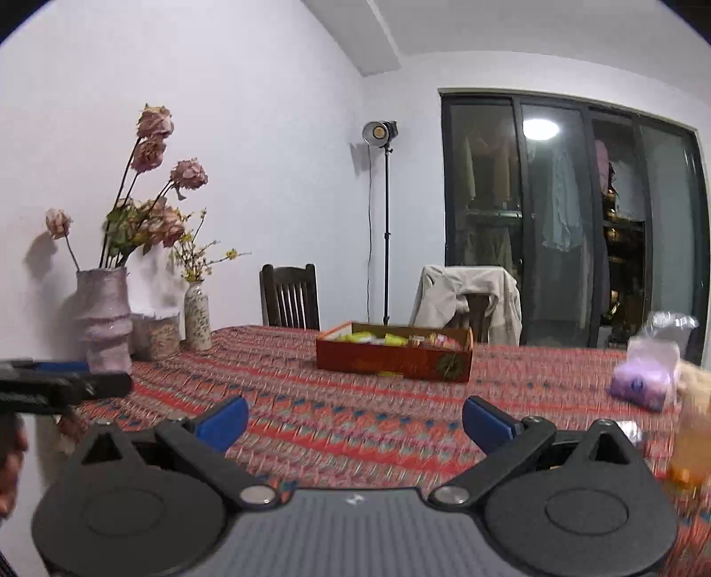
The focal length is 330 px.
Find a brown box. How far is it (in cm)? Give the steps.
Pixel: (334, 355)
Opposite edges: (316, 347), (471, 355)
Span in the image = √((471 - 316)² + (355 - 347)²) = 155 px
Real span ≈ 31.6 cm
Depth = focal length · real span / span in the image = 330 · 31.6 / 155 = 67.3 cm
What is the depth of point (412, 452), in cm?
37.3
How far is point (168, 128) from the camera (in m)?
0.45
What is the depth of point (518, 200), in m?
2.05
